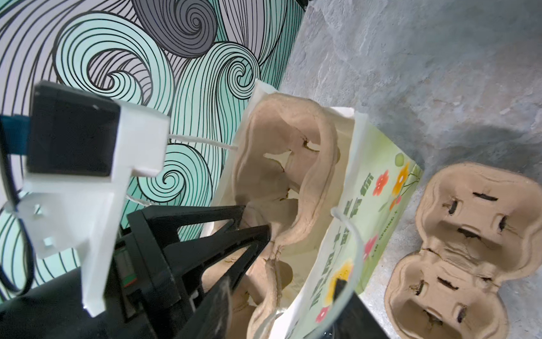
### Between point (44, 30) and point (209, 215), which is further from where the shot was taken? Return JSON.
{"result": "point (44, 30)"}

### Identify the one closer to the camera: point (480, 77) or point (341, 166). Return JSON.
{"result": "point (341, 166)"}

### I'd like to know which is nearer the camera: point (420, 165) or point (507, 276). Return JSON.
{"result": "point (507, 276)"}

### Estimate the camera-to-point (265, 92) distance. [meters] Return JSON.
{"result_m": 0.208}

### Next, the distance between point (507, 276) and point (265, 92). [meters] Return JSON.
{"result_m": 0.293}

